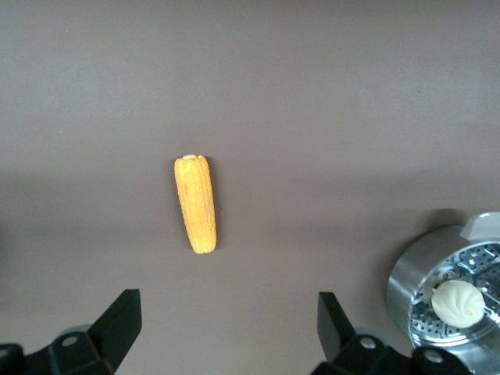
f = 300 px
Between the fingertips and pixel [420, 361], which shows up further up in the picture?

The fingertips.

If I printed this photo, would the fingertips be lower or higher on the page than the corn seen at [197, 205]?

Lower.

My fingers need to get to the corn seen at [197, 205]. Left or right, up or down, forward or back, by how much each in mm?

68 mm to the left; 2 mm up; 290 mm forward.

